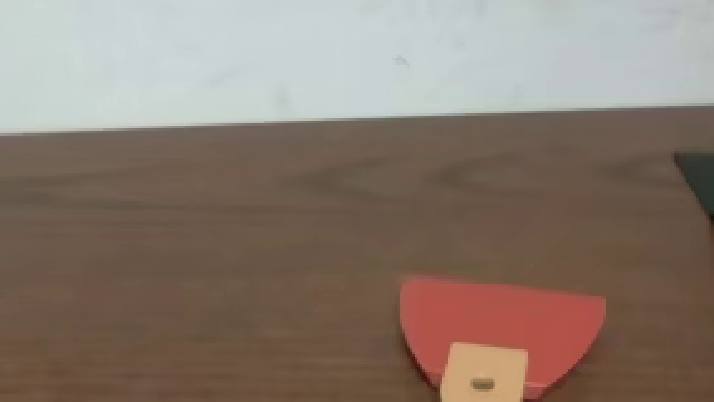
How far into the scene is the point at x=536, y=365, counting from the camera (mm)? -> 344
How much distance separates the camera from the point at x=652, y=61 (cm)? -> 60.0
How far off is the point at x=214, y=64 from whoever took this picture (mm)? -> 608
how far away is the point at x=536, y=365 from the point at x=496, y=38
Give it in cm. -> 31.3
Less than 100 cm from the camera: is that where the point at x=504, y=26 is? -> Yes.
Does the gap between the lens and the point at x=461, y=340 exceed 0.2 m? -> Yes.
